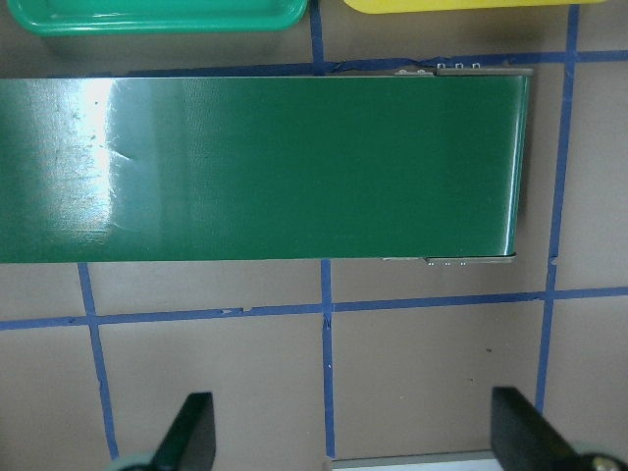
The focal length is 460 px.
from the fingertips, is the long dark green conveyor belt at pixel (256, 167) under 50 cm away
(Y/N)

Y

